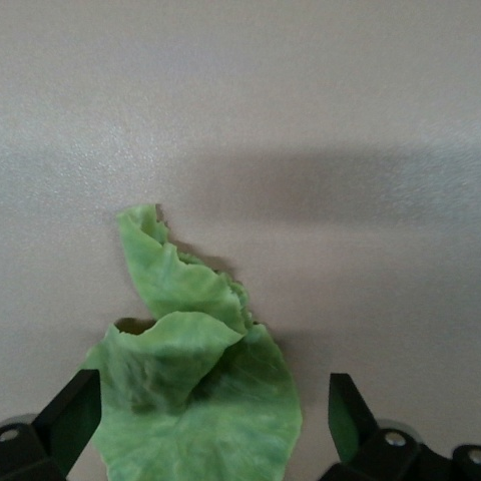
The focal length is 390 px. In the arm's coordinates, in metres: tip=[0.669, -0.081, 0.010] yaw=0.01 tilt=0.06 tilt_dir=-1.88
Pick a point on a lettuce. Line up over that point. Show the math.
Lettuce: pixel (199, 391)
Spot straight below the gripper: (216, 384)
Error right in the picture ~ -0.007 m
Error up in the picture ~ -0.004 m
Picture right, in the arm's axes = (cos(yaw), sin(yaw)) = (cos(0.01), sin(0.01)) = (1.000, 0.010)
Picture up, in the arm's axes = (-sin(yaw), cos(yaw)) = (-0.010, 1.000)
Move = error right * picture right + error up * picture up = -0.007 * (1.000, 0.010) + (-0.004) * (-0.010, 1.000) = (-0.007, -0.004) m
Goal = tip + move = (0.669, -0.081) + (-0.007, -0.004) = (0.662, -0.085) m
Length of the move = sqrt((-0.007)**2 + (-0.004)**2) = 0.008 m
Lined up before the move (within 0.02 m)? 0.008 < 0.02, so yes
